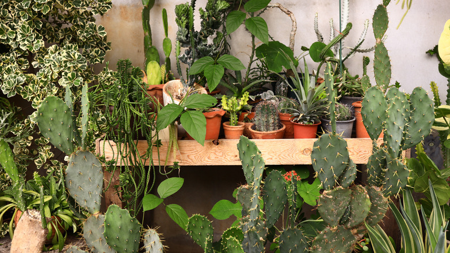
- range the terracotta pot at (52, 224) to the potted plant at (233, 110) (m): 1.01
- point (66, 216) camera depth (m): 2.27
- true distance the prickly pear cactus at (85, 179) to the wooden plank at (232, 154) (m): 0.75
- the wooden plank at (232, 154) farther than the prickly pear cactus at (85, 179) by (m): 0.48
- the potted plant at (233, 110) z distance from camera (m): 2.36
